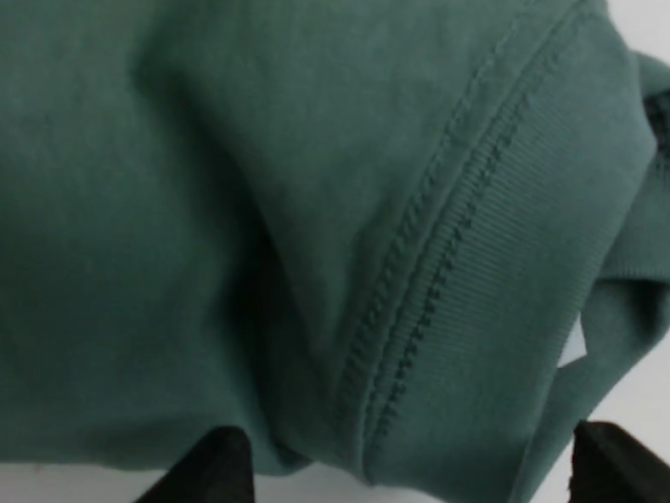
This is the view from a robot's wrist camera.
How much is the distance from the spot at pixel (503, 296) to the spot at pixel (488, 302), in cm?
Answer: 0.2 centimeters
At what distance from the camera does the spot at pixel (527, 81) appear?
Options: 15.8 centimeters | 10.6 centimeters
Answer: 10.6 centimeters
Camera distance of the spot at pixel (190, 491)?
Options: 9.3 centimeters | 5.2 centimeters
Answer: 9.3 centimeters
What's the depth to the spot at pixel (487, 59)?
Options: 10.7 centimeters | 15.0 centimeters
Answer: 10.7 centimeters
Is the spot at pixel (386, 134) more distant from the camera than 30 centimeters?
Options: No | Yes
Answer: No
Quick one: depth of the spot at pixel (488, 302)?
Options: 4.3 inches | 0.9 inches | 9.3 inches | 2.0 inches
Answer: 4.3 inches
